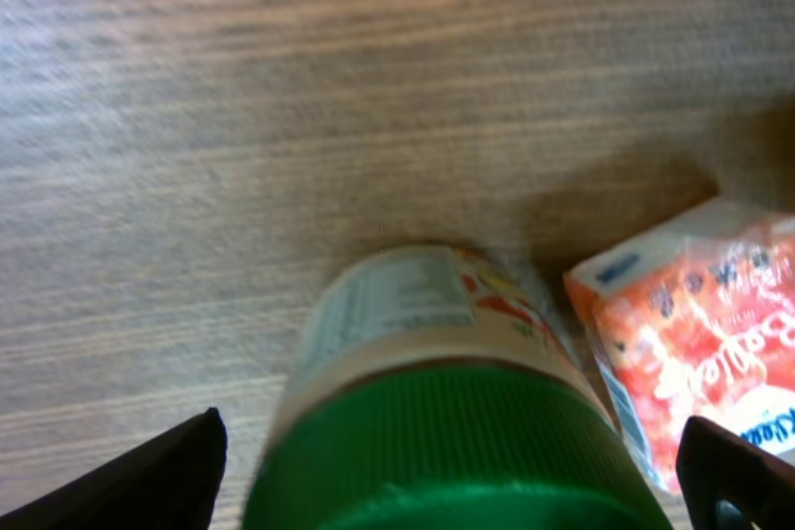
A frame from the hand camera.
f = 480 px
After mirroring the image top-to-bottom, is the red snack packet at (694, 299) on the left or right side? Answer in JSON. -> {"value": "right"}
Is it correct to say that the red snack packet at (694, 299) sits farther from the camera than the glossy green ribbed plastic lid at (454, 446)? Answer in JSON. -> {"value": "yes"}
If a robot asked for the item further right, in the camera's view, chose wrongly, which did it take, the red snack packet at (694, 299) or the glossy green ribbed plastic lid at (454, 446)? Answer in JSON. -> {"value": "the glossy green ribbed plastic lid"}
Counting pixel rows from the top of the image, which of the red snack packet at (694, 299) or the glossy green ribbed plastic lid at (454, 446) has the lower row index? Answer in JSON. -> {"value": "the red snack packet"}
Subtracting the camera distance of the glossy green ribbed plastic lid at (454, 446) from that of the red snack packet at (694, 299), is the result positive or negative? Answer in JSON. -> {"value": "positive"}
